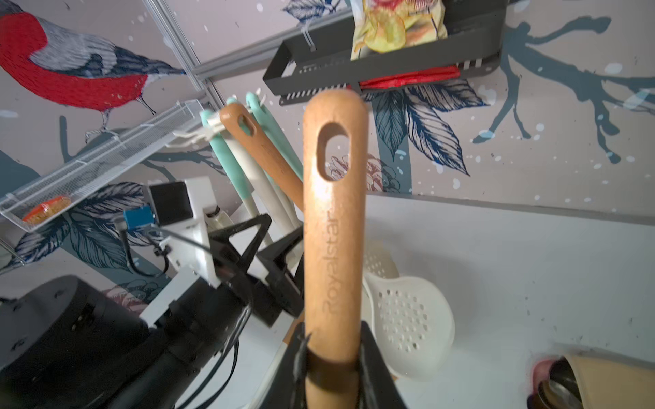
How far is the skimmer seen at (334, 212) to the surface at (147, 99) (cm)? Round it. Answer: ~83 cm
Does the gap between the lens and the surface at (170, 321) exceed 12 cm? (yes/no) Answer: yes
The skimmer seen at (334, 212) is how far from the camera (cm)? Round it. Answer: ~7 cm
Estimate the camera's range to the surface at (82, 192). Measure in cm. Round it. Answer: ~49 cm
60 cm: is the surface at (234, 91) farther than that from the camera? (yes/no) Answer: yes
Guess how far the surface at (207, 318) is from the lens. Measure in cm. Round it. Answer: ~19 cm
